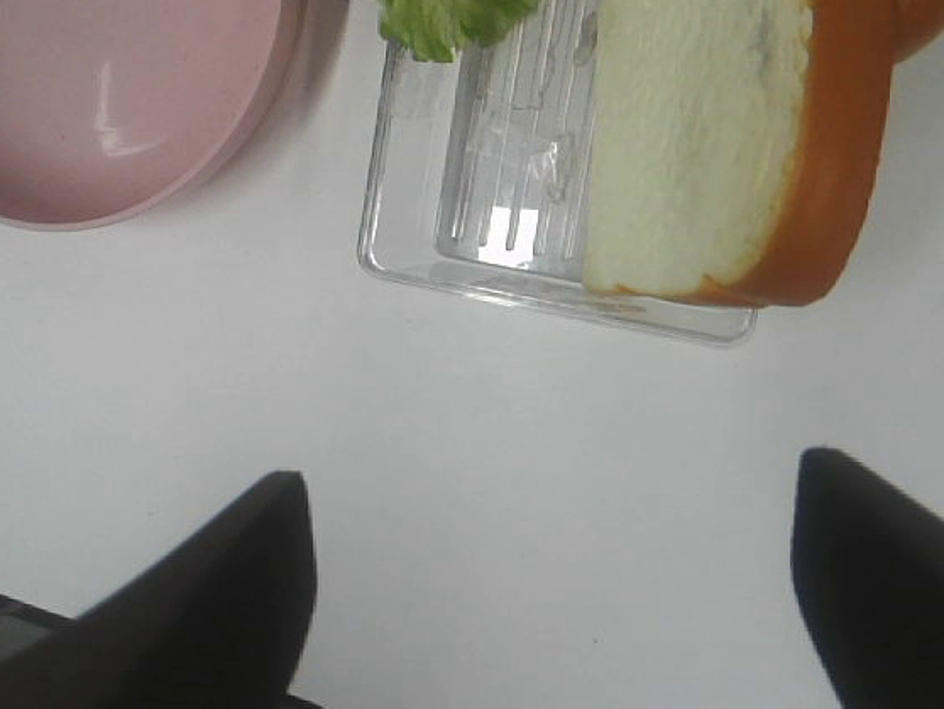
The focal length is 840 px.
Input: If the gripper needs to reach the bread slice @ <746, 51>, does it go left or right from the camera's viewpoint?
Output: right
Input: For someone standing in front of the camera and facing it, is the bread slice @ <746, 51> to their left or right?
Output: left
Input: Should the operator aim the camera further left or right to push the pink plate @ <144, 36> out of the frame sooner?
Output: right
